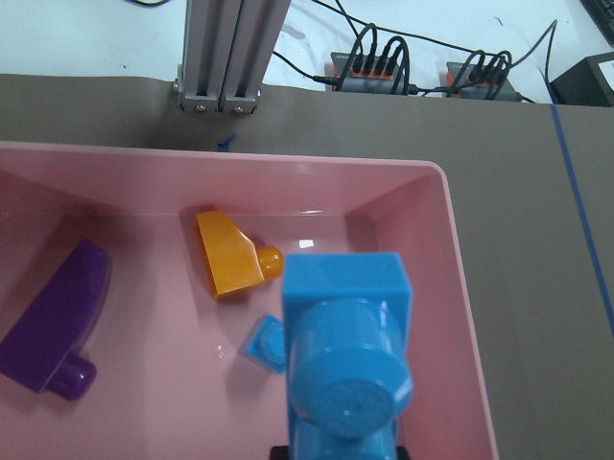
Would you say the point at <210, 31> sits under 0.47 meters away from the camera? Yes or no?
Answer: yes
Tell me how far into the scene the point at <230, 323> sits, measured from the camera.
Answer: 0.352 meters
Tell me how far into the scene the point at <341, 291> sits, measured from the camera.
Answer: 0.120 meters
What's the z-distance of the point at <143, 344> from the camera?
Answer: 0.329 meters
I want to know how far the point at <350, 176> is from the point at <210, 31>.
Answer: 0.139 meters
